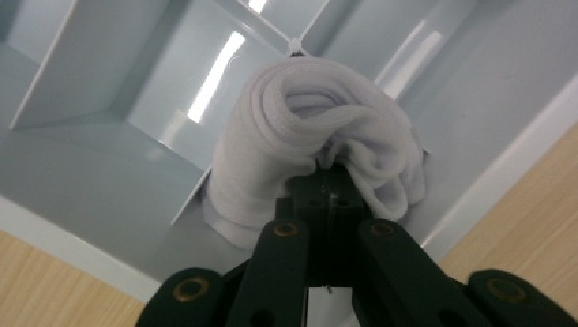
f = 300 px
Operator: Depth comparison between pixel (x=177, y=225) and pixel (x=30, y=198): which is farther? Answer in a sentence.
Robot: Pixel (x=177, y=225) is the more distant one.
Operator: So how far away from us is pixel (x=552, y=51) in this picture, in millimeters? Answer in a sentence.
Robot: It's about 81 mm away.
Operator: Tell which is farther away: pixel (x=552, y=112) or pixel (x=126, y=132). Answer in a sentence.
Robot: Pixel (x=126, y=132) is further.
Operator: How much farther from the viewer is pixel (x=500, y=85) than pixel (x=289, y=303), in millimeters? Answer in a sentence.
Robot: It's 40 mm deeper.
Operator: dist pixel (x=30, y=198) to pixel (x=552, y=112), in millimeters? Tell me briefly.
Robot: About 135 mm.
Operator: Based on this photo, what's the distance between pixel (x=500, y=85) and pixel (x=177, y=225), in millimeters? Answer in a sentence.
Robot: I get 116 mm.
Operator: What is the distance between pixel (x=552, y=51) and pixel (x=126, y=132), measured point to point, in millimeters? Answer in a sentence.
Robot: I'd say 159 mm.
